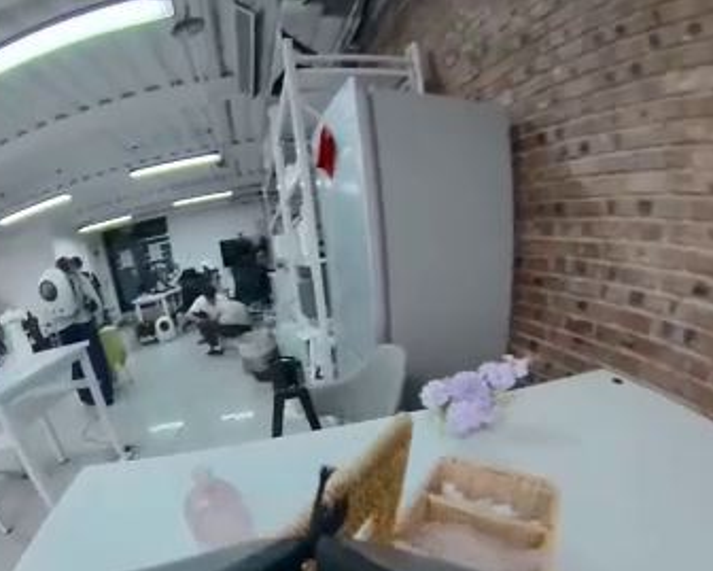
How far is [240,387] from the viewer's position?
2554mm

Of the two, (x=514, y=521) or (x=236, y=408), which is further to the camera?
(x=236, y=408)

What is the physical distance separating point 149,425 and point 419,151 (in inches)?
95.84

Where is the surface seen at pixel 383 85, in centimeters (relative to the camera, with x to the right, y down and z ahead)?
(14.9, -100.9, 160.0)

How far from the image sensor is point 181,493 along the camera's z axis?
1.194ft

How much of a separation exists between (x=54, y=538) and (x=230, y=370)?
115.30 inches

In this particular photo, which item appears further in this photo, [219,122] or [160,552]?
[219,122]

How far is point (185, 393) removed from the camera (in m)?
2.49

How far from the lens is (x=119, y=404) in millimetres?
2322

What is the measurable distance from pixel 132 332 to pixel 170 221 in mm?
1816

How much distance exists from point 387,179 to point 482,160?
352 millimetres

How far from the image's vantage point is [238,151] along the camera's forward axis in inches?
183.14

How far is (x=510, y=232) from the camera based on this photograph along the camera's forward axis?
1.11 meters

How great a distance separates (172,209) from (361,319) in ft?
14.62

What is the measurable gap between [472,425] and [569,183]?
0.87 m

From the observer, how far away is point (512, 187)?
3.857ft

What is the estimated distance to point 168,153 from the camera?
419.7cm

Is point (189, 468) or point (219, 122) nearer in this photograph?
point (189, 468)

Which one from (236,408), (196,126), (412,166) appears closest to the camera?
(412,166)

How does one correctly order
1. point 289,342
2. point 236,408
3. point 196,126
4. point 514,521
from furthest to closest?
1. point 196,126
2. point 289,342
3. point 236,408
4. point 514,521

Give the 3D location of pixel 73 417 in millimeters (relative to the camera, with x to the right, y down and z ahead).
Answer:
(-2568, 1048, 2075)

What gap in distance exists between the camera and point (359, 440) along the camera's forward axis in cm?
49.8

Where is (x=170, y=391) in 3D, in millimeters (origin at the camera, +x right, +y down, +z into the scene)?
(-1731, 925, 2566)
